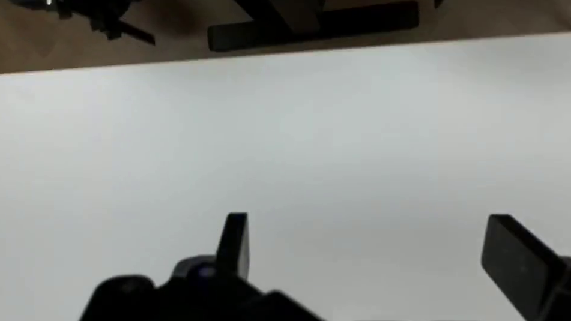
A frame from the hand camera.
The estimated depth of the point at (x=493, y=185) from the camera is 552 mm.
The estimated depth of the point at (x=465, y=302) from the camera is 573 mm.
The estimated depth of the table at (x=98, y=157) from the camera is 629 mm.
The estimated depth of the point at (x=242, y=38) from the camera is 1302 mm.
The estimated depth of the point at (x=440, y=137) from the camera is 556 mm.
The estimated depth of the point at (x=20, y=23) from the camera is 1473 mm.
